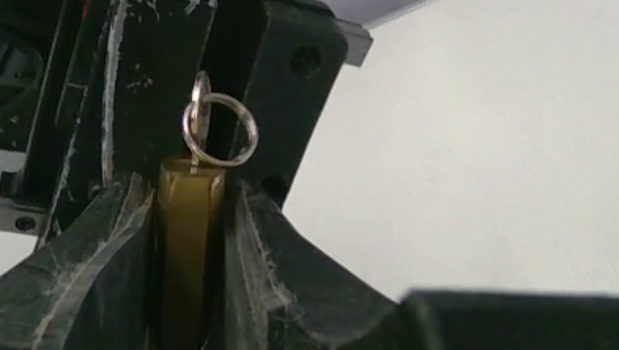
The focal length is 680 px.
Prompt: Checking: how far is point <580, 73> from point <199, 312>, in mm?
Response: ~539 mm

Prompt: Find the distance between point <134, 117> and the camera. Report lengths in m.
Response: Looks like 0.153 m.

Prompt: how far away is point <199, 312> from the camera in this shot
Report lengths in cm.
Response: That's 12.5 cm.

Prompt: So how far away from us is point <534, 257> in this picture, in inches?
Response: I'd estimate 20.9 in.

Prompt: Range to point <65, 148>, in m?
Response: The depth is 0.178 m.

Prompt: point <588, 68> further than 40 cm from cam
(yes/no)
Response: yes

